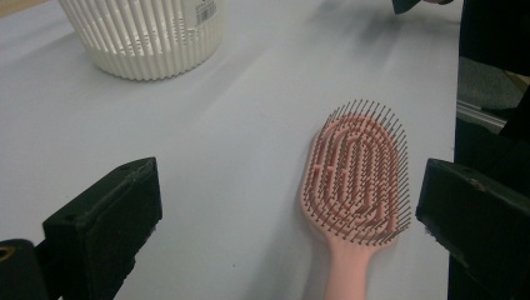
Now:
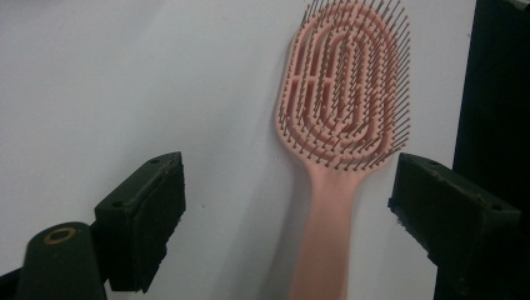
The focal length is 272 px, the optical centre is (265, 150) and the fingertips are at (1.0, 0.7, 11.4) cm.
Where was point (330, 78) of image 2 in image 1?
[345, 169]
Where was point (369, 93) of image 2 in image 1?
[376, 184]
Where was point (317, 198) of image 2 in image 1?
[336, 266]
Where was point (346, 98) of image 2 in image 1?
[358, 186]
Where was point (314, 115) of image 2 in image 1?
[333, 197]
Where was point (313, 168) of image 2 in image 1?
[332, 239]
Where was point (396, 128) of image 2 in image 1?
[400, 214]
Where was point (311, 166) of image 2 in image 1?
[331, 238]
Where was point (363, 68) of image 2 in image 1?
[371, 164]
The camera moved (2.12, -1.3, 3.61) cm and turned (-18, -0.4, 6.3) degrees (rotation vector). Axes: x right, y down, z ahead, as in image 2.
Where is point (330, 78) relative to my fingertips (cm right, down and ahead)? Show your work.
Match in image 1: (345, 169)
Lens distortion: small
With the camera's turn undone = (345, 169) rotated by (18, 0.4, -6.3) degrees = (347, 73)
Parallax in x = 347 - 330 = 17 px
Pixels from centre = 347 - 265 = 82 px
Depth = (focal length * move right - pixels from centre * move ahead) / parallax = (272 * 2.12 - 82 * 3.61) / 17 = (576.64 - 296.02) / 17 = 280.62 / 17 = 16.5 cm
Right of the camera = (x - centre x) * depth / focal length = (330 - 265) * 16.5 / 272 = 3.9 cm
Down from the camera = (y - centre y) * depth / focal length = (78 - 150) * 16.5 / 272 = -4.4 cm
Offset = (right, down, depth) - fingertips = (3.9, -4.4, 16.5) - (1.0, 0.7, 11.4) = (2.9, -5.1, 5.1) cm
Between the fingers? no
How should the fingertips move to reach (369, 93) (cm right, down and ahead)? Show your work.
Match in image 1: (376, 184)
Lens distortion: small
With the camera's turn undone = (376, 184) rotated by (18, 0.4, -6.3) degrees = (379, 85)
Parallax in x = 379 - 369 = 10 px
Pixels from centre = 379 - 265 = 114 px
Depth = (focal length * move right - pixels from centre * move ahead) / parallax = (272 * 2.12 - 114 * 3.61) / 10 = (576.64 - 411.54) / 10 = 165.1 / 10 = 16.5 cm
Right of the camera = (x - centre x) * depth / focal length = (369 - 265) * 16.5 / 272 = 6.3 cm
Down from the camera = (y - centre y) * depth / focal length = (93 - 150) * 16.5 / 272 = -3.5 cm
Offset = (right, down, depth) - fingertips = (6.3, -3.5, 16.5) - (1.0, 0.7, 11.4) = (5.3, -4.2, 5.1) cm
Between the fingers? no
